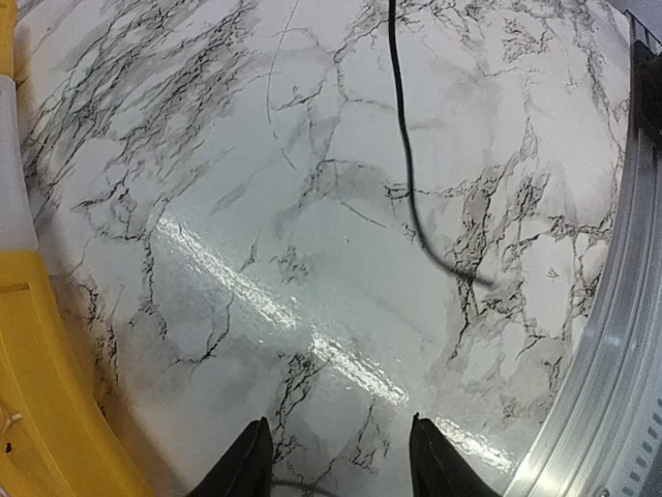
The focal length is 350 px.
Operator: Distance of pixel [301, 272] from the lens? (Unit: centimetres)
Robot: 14.6 centimetres
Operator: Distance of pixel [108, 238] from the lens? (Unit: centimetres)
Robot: 13.8 centimetres
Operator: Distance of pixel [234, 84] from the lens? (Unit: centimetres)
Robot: 16.7 centimetres
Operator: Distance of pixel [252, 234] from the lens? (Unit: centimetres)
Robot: 14.7 centimetres
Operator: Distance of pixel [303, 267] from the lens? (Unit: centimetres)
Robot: 14.6 centimetres
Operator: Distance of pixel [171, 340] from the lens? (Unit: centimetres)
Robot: 13.1 centimetres
